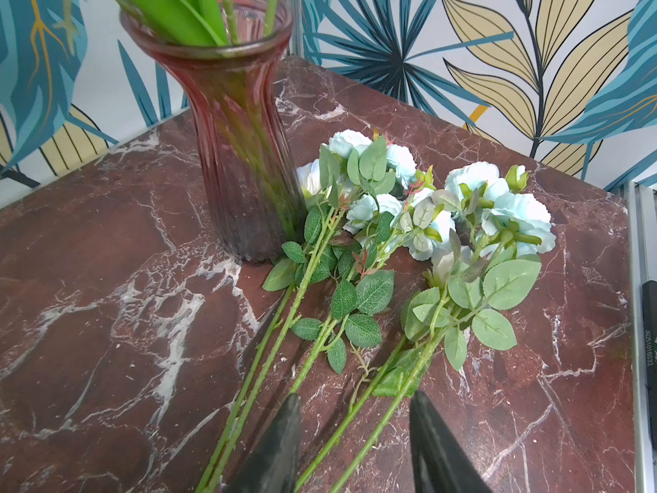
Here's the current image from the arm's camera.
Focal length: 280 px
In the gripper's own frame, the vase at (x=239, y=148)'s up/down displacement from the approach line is 5.1 cm up.
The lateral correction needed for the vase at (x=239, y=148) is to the left.
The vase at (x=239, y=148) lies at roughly 23.2 cm from the camera.
